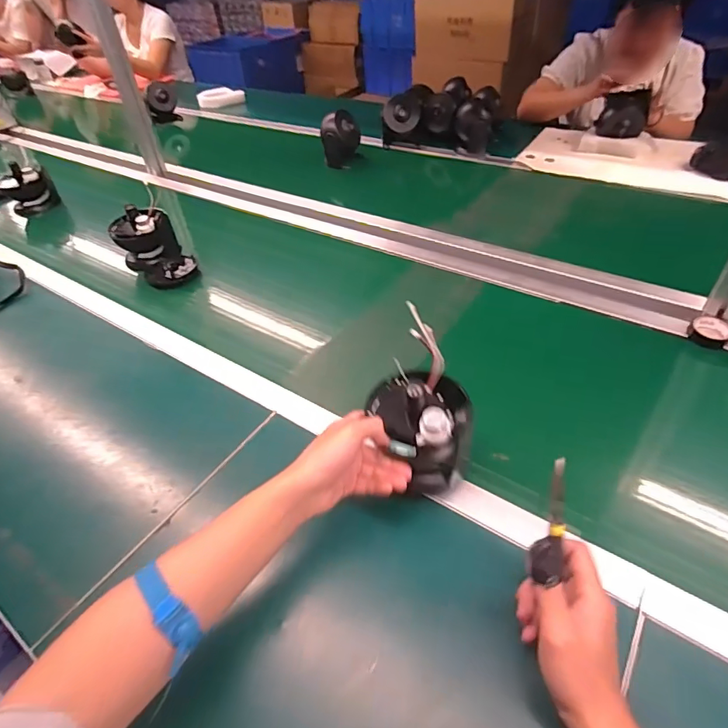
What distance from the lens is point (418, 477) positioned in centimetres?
54.4

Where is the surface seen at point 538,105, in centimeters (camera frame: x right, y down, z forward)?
(51.6, -76.2, 135.2)

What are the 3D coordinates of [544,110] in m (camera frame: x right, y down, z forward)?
(0.530, -0.743, 1.346)

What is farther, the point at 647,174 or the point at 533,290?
the point at 647,174

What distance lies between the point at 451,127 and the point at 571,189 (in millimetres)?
461

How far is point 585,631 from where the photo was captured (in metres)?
0.352

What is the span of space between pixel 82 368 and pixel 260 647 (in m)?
0.753

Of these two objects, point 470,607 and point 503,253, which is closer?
point 470,607

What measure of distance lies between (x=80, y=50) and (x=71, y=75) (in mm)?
332

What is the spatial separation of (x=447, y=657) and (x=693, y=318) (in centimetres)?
61.2

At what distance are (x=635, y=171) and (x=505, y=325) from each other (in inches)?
25.44

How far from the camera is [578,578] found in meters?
0.387

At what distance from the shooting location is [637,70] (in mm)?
1229

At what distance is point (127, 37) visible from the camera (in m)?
2.097

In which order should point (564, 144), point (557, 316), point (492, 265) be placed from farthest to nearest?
1. point (564, 144)
2. point (492, 265)
3. point (557, 316)

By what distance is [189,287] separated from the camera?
98.5 centimetres

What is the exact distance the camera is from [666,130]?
1.317 metres

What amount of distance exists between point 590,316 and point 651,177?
58.3cm

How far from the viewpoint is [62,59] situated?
7.121ft

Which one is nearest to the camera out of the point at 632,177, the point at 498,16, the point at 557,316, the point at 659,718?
the point at 659,718

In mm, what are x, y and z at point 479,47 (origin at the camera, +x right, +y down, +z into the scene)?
(538, -1475, 2130)

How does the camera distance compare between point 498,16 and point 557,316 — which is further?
point 498,16

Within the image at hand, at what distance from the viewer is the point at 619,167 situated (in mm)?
1132
